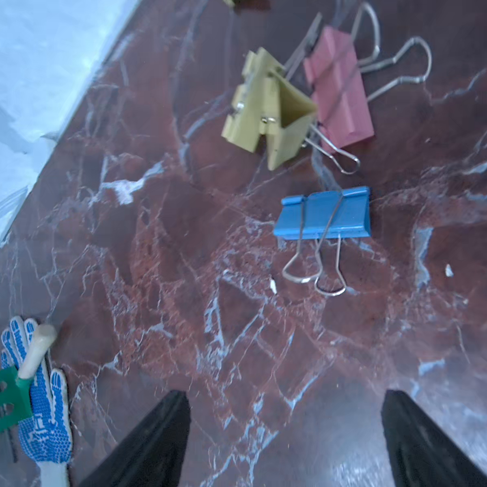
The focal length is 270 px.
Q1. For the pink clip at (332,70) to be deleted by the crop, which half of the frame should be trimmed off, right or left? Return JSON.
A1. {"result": "right"}

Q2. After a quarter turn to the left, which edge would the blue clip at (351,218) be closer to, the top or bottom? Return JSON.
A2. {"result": "top"}

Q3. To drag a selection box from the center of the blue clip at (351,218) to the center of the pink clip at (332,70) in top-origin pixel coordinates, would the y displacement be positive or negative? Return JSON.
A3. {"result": "negative"}

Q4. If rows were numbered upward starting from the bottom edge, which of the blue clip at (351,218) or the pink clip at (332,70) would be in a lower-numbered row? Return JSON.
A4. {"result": "the blue clip"}

